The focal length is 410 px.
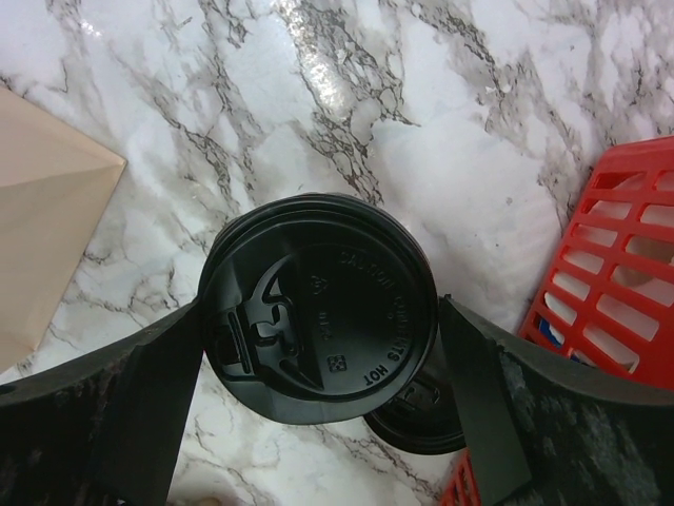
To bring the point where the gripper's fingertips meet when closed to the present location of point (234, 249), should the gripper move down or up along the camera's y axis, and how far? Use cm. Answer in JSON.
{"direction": "up", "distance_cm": 2.2}

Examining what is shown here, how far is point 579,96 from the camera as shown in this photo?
23.4 cm

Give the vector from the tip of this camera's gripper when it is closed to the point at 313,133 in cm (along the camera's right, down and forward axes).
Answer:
(-0.9, -9.1, 9.2)

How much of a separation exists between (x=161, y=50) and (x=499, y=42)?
0.189m

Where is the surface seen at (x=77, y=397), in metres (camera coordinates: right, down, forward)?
(-0.048, 0.026, 0.075)

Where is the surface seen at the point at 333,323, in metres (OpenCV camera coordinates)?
(-0.002, 0.023, 0.143)

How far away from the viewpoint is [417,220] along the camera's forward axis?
25.5 cm

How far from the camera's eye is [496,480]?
9.6cm

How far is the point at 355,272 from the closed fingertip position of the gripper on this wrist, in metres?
0.021

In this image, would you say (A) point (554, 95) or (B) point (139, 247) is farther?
(B) point (139, 247)

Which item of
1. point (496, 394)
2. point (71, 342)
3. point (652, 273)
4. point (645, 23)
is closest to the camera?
point (496, 394)

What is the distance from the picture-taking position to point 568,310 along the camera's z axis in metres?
0.218

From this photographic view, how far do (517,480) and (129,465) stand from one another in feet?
0.279

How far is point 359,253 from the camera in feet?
0.447

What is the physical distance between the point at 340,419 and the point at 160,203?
176 mm

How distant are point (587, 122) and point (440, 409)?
192 mm

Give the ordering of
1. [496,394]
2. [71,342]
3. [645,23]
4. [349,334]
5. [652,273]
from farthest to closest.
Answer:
[71,342] → [645,23] → [652,273] → [349,334] → [496,394]

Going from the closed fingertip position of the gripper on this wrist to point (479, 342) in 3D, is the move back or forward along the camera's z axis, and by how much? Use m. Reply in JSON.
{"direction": "back", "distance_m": 0.043}

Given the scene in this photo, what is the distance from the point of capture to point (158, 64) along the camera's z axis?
0.232 m

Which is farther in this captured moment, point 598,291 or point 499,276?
point 499,276

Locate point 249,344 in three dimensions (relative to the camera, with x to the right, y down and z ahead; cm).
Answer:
(-3.2, 3.1, 14.6)

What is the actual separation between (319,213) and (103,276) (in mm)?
199

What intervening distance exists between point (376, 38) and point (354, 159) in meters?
0.067

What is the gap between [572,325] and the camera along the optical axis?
20.7 cm

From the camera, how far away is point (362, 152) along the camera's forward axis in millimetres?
244

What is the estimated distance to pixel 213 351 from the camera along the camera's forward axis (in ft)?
0.485
